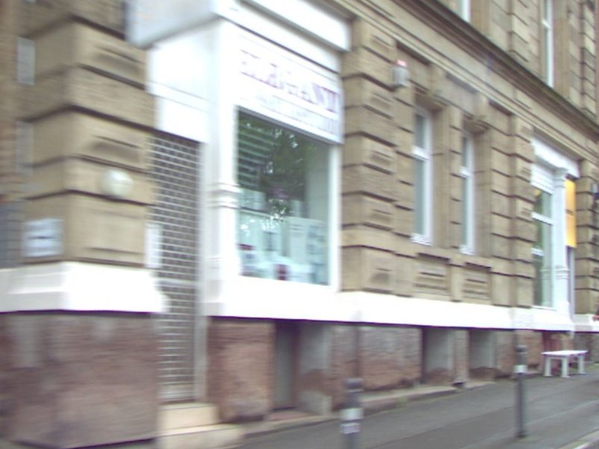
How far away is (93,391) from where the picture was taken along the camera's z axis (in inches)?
213

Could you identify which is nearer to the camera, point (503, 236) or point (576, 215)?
point (503, 236)

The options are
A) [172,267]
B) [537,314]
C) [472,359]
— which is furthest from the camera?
[537,314]

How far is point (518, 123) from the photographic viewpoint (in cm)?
1387

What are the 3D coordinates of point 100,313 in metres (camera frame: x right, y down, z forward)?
(-1.54, 0.66, 5.60)

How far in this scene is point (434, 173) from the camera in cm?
1187

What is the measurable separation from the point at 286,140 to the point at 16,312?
523 centimetres

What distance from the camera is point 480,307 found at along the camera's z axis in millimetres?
12213

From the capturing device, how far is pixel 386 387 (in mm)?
9351

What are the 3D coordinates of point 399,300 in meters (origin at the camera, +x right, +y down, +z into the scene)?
(1.24, 0.95, 9.78)

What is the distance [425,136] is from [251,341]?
5694 mm

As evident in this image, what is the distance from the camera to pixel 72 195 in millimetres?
5548

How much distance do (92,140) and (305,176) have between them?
4.65 meters

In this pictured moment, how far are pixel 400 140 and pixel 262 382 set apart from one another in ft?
13.2

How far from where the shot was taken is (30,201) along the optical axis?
5785 millimetres

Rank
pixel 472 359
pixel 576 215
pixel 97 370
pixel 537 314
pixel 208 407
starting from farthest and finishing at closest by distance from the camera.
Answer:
1. pixel 576 215
2. pixel 537 314
3. pixel 472 359
4. pixel 208 407
5. pixel 97 370

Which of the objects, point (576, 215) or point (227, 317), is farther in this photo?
point (576, 215)

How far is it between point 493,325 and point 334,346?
16.3ft

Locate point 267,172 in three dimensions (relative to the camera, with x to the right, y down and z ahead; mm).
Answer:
(-453, -686, 10404)

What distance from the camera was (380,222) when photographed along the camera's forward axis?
31.2ft

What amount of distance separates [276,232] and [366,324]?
1.49 metres

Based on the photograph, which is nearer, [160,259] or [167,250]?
[160,259]

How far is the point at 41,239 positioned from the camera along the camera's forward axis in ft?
18.5
